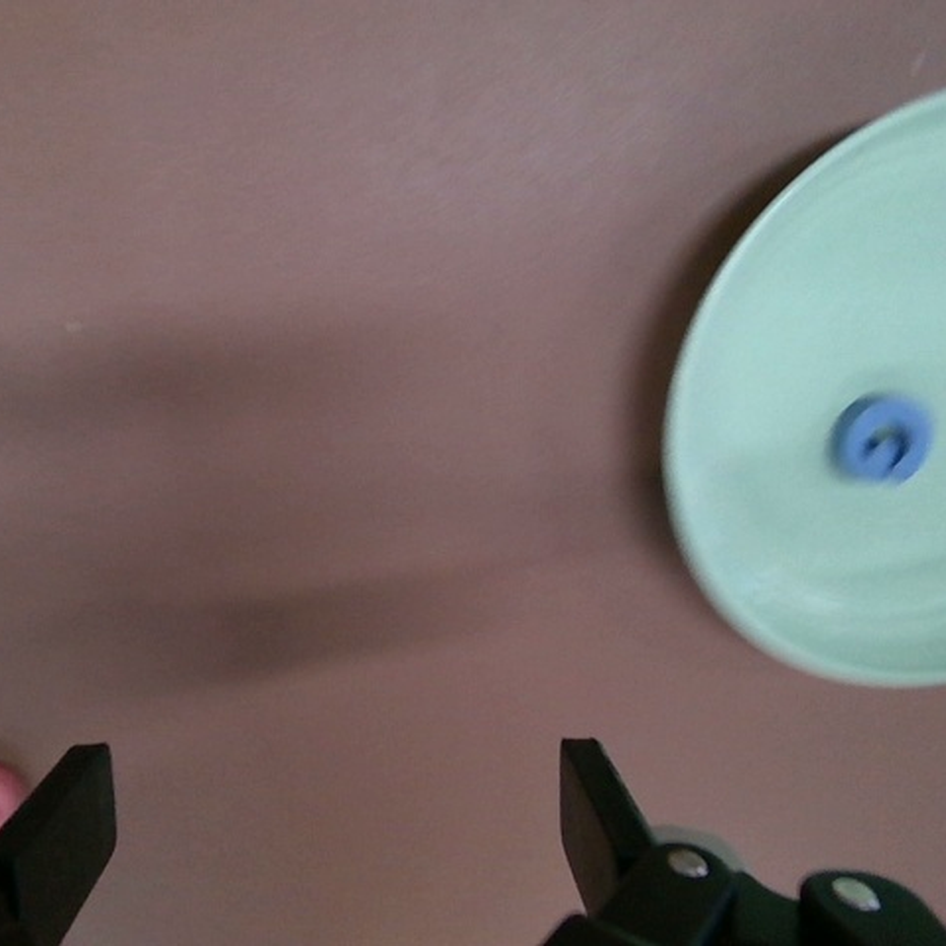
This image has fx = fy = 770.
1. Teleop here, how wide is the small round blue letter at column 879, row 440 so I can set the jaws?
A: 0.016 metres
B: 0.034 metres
B
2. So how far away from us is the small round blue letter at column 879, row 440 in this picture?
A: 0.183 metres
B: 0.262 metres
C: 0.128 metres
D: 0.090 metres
B
